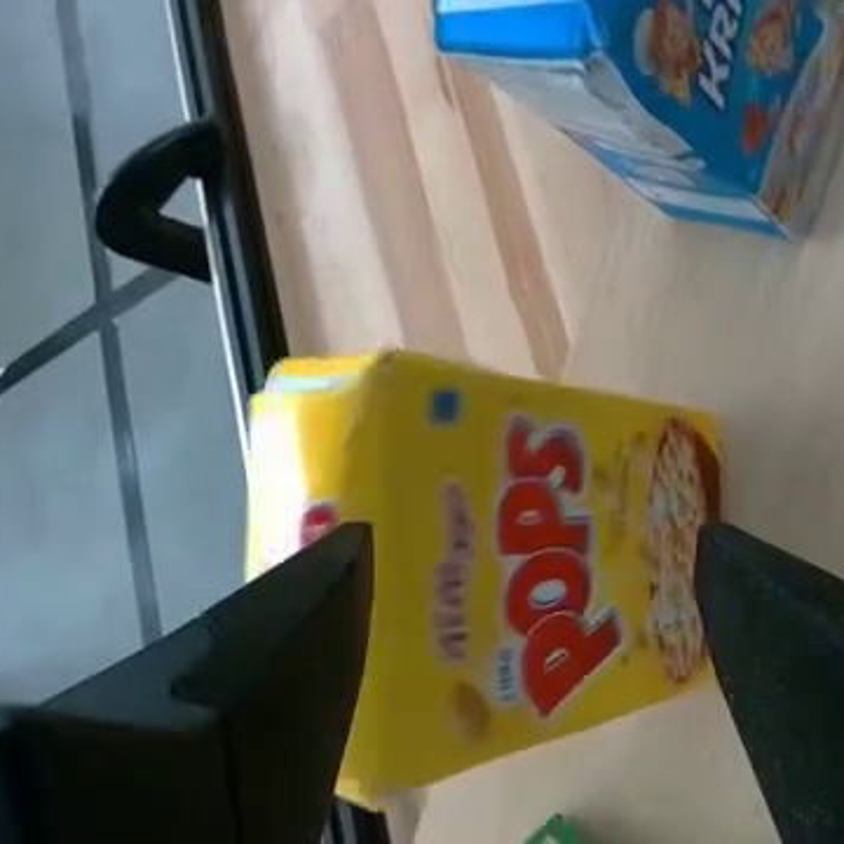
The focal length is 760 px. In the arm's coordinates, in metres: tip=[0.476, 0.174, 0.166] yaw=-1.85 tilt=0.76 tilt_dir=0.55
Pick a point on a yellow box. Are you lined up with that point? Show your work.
Yellow box: pixel (507, 589)
Going straight down, the gripper lands at: (773, 546)
Offset right in the picture ≈ -0.025 m
Offset up in the picture ≈ -0.007 m
Picture right, in the arm's axes = (cos(yaw), sin(yaw)) = (cos(-1.85), sin(-1.85)) = (-0.276, -0.961)
Picture up, in the arm's axes = (-sin(yaw), cos(yaw)) = (0.961, -0.276)
Move = offset right × picture right + offset up × picture up = -0.025 × (-0.276, -0.961) + (-0.007) × (0.961, -0.276) = (0.000, 0.026) m
New position = tip + move = (0.476, 0.174) + (0.000, 0.026) = (0.476, 0.200) m
Distance to move = √(0.000² + 0.026²) = 0.026 m
Lined up (within 0.02 m)? 0.026 ≥ 0.02, so no
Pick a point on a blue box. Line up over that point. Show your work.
Blue box: pixel (695, 83)
Going straight down, the gripper lands at: (773, 546)
Offset right in the picture ≈ 0.013 m (measured in the arm's xy plane; from this camera angle, the point appears left of the landing spot)
Offset up in the picture ≈ 0.089 m
Picture right, in the arm's axes = (cos(yaw), sin(yaw)) = (cos(-1.85), sin(-1.85)) = (-0.276, -0.961)
Picture up, in the arm's axes = (-sin(yaw), cos(yaw)) = (0.961, -0.276)
Move = offset right × picture right + offset up × picture up = 0.013 × (-0.276, -0.961) + 0.089 × (0.961, -0.276) = (0.082, -0.037) m
New position = tip + move = (0.476, 0.174) + (0.082, -0.037) = (0.558, 0.137) m
Distance to move = √(0.082² + (-0.037)²) = 0.090 m
Lined up to begin with (within 0.02 m)? 0.090 ≥ 0.02, so no
